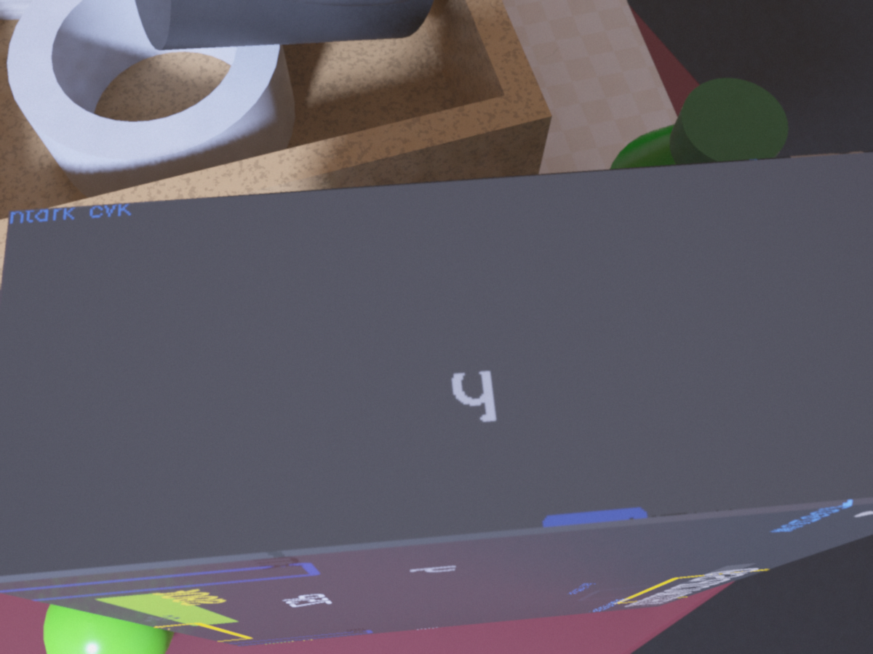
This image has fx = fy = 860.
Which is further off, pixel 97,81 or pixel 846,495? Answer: Pixel 97,81
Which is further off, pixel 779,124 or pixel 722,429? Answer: Pixel 779,124
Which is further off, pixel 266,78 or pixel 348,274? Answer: Pixel 266,78
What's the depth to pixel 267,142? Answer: 37.3 cm
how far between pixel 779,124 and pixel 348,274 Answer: 15.6 cm
